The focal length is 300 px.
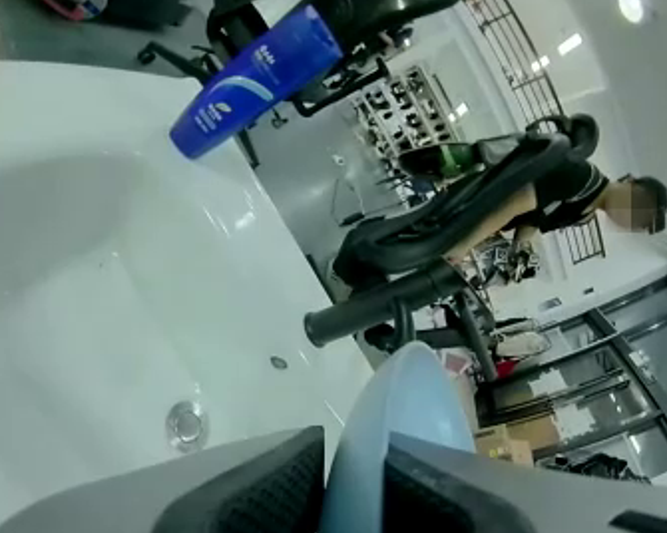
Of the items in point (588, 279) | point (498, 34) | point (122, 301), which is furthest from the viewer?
point (588, 279)

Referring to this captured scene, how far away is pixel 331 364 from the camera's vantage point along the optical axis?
0.363 metres

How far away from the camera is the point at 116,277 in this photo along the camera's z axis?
26.7cm

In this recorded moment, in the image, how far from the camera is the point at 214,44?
0.795 m

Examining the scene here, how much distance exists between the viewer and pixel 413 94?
475.3 centimetres

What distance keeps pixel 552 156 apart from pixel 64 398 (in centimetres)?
90.5

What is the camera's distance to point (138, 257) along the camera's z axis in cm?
27.6

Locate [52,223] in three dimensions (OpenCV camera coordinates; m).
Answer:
(-0.226, -0.039, 0.190)

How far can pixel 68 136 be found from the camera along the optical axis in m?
0.176

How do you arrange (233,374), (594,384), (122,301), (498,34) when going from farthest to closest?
(498,34), (594,384), (233,374), (122,301)

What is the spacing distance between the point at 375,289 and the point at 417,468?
0.843 feet

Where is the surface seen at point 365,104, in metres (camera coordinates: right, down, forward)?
(0.526, -2.685, 4.665)

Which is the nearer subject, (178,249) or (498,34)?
(178,249)

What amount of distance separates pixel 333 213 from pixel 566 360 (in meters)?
4.544

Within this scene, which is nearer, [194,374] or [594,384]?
[194,374]

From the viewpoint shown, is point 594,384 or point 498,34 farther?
point 498,34

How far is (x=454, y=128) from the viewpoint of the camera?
488.6cm

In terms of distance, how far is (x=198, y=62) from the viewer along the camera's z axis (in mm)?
1170

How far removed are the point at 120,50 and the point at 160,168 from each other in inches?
43.35

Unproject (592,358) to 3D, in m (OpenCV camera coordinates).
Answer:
(4.044, 1.376, 3.709)

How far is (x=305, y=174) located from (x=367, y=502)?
2003 mm

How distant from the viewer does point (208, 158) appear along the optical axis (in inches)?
12.13

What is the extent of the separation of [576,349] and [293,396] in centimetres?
557.4
